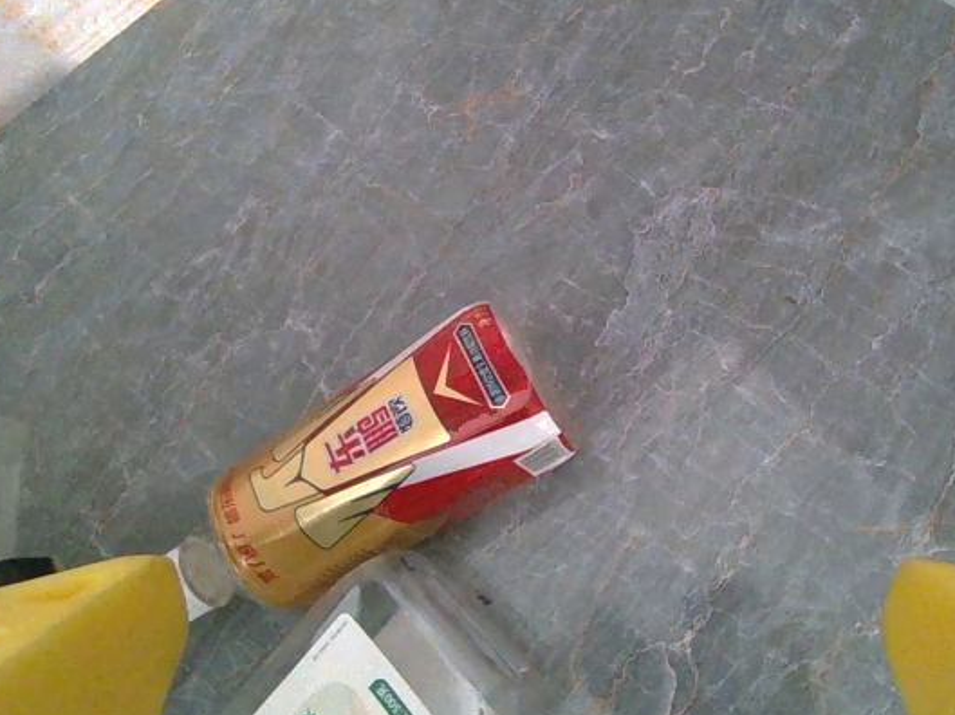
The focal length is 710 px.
How far does the hand need to go straight ahead to be even with the white-labelled bottle at (x=352, y=703)?

3.7 inches

pointing at the white-labelled bottle at (x=352, y=703): required horizontal and vertical move

2.5 inches left, then 6.0 inches down

Robot, is the red-and-gold labelled bottle at (x=383, y=459) under 3 inches from your finger tips? Yes or no?

no

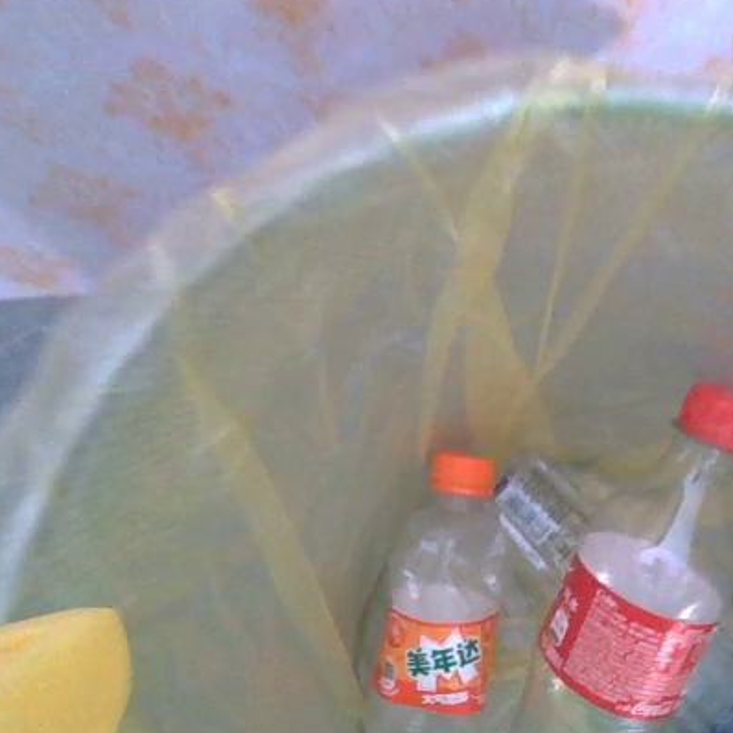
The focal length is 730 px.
How far does the hand need to go straight ahead to be even with the red-labelled bottle at (x=638, y=621)?

5.1 inches

pointing at the orange-labelled bottle at (x=439, y=652): required horizontal and vertical move

0.7 inches left, then 7.2 inches down

Robot, is the loose liner at (x=262, y=393) under 9 inches from your finger tips? Yes or no?

yes

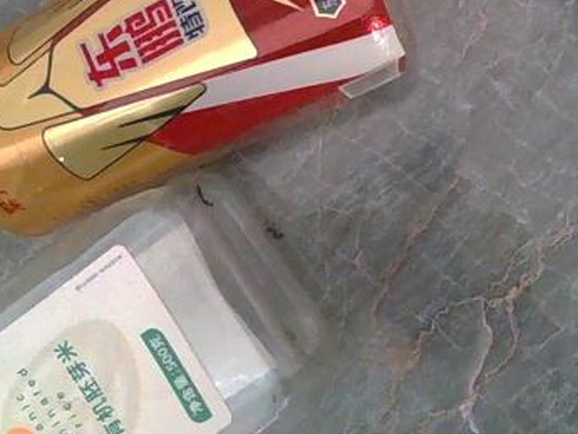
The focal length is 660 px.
How far does the hand need to go straight ahead to be even with the red bottle at (x=148, y=54)?

4.0 inches

pointing at the red bottle at (x=148, y=54): required horizontal and vertical move

1.7 inches left, then 0.5 inches up

